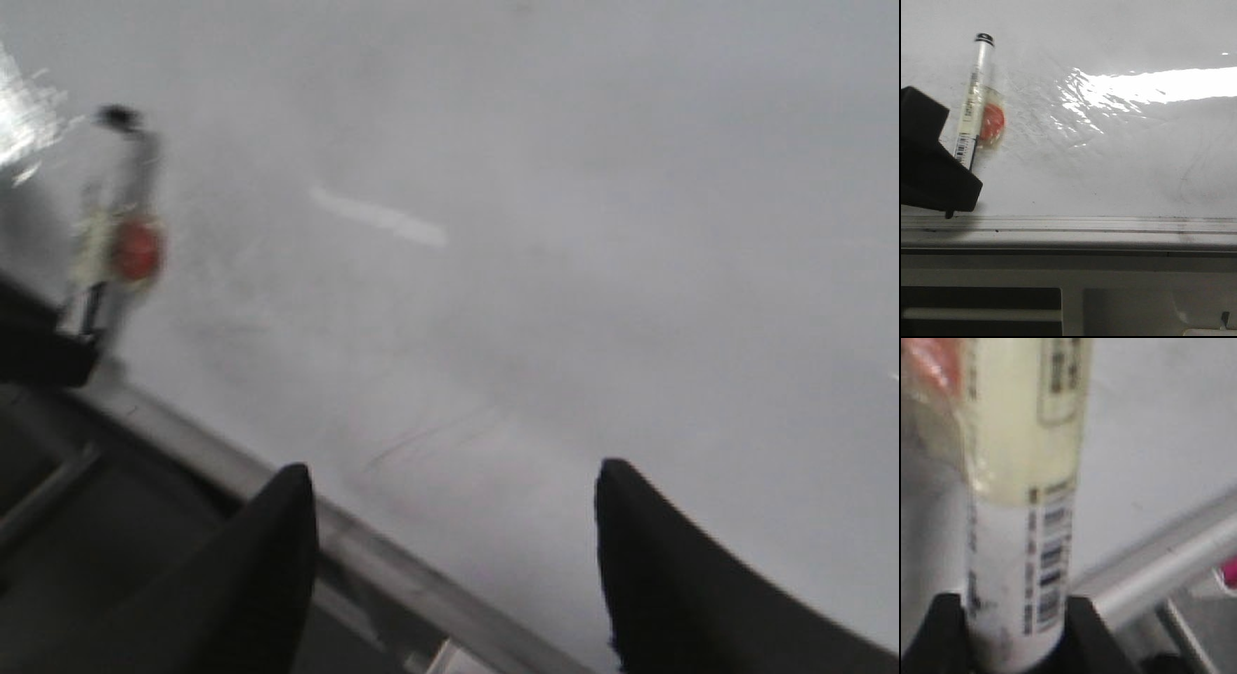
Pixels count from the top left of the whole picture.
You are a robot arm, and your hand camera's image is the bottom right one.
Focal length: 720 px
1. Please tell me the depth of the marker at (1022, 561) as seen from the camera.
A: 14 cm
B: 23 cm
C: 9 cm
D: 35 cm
C
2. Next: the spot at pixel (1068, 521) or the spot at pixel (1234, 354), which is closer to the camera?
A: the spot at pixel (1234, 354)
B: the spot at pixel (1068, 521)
B
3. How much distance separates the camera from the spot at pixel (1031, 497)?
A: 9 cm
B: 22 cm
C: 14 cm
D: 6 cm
A
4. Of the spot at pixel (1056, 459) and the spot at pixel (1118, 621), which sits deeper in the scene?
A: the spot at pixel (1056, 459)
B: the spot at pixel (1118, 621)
B
